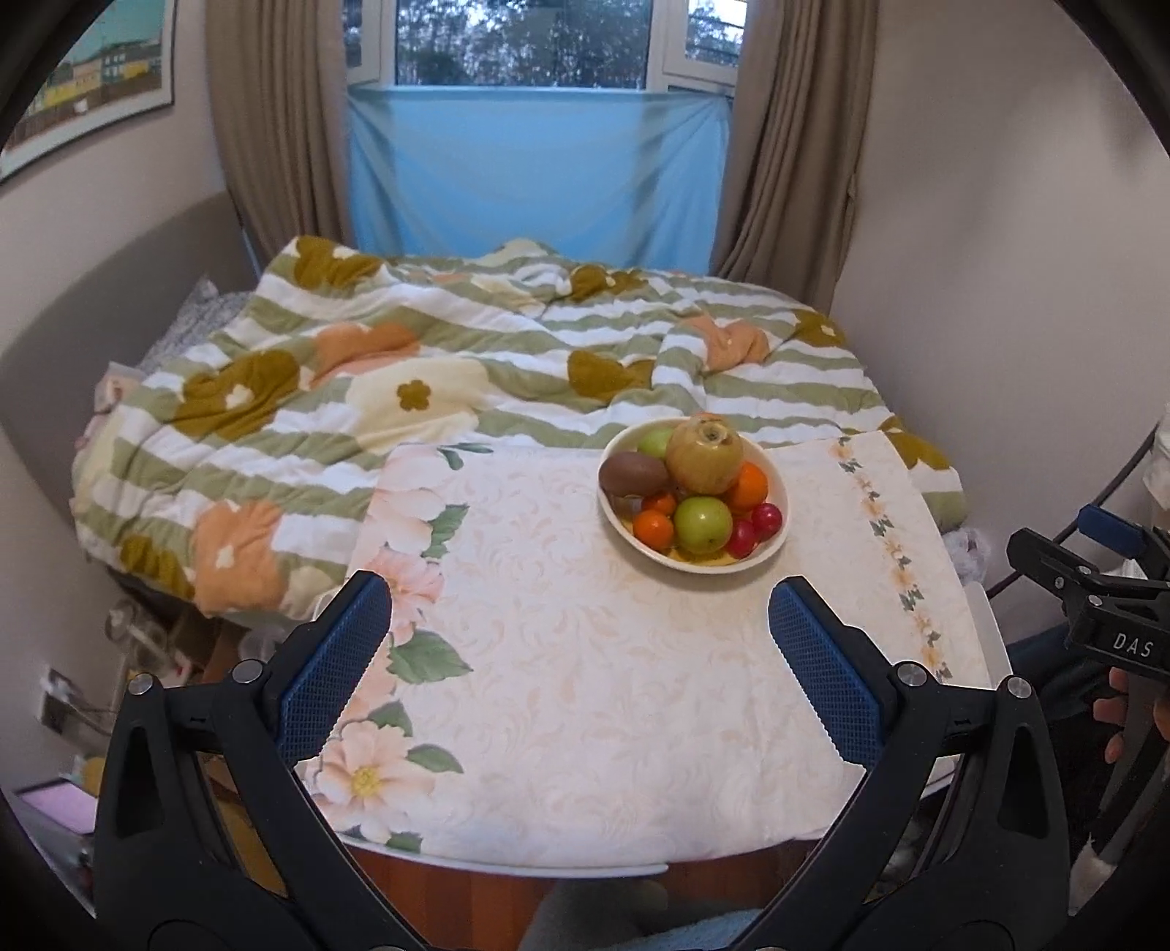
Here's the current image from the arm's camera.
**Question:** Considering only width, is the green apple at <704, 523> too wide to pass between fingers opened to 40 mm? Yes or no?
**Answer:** Yes.

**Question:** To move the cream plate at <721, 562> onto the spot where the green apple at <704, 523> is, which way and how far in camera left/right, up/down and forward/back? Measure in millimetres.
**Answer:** Left 24 mm; up 42 mm; back 21 mm.

